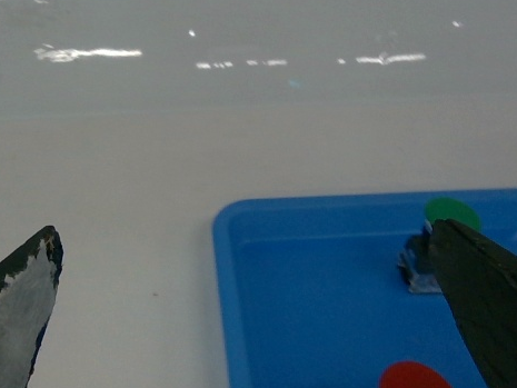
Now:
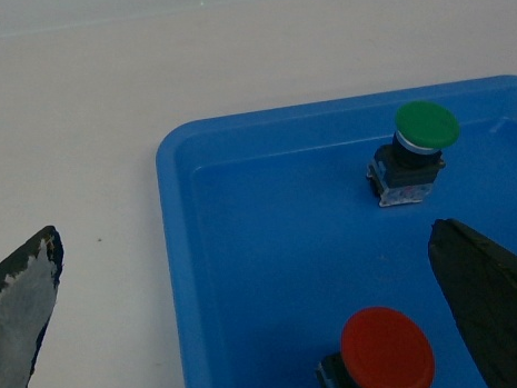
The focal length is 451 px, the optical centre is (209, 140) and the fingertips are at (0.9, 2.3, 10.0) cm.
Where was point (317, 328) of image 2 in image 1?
out of view
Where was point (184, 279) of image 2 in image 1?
[235, 335]
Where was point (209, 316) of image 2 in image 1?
[255, 370]
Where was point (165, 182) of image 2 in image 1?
[221, 247]
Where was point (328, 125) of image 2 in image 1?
[364, 215]
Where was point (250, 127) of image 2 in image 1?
[296, 209]
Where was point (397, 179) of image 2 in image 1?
[426, 266]
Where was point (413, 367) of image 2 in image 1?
out of view
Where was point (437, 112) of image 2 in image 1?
[462, 207]
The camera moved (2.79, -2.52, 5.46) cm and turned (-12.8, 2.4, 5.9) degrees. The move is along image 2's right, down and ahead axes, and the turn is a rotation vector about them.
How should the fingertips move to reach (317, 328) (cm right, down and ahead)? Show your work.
Match in image 1: out of view, so can't triangulate
Depth ~ 26.6 cm
Right of the camera = (x - centre x) * depth / focal length = (317 - 209) * 26.6 / 451 = 6.4 cm
Down from the camera = (y - centre y) * depth / focal length = (328 - 140) * 26.6 / 451 = 11.1 cm
Offset = (right, down, depth) - fingertips = (6.4, 11.1, 26.6) - (0.9, 2.3, 10.0) = (5.5, 8.8, 16.6) cm
Is that point where the fingertips would close? no
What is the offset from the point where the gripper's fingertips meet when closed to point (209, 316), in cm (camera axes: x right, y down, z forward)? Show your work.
Match in image 1: (255, 370)
Lens distortion: small
Corrected for the turn = (255, 370) rotated by (12.8, -2.4, -5.9) degrees = (250, 249)
Shift in y = 249 - 316 = -67 px
Pixels from centre = 249 - 140 = 109 px
Depth = (focal length * move down - pixels from centre * move ahead) / shift = (451 * (-2.52) - 109 * 5.46) / (-67) = (-1136.52 - 595.14) / (-67) = -1731.66 / (-67) = 25.8 cm
Right of the camera = (x - centre x) * depth / focal length = (209 - 209) * 25.8 / 451 = 0.0 cm
Down from the camera = (y - centre y) * depth / focal length = (316 - 140) * 25.8 / 451 = 10.1 cm
Offset = (right, down, depth) - fingertips = (0.0, 10.1, 25.8) - (0.9, 2.3, 10.0) = (-0.9, 7.8, 15.8) cm
Is that point where the fingertips would close? no
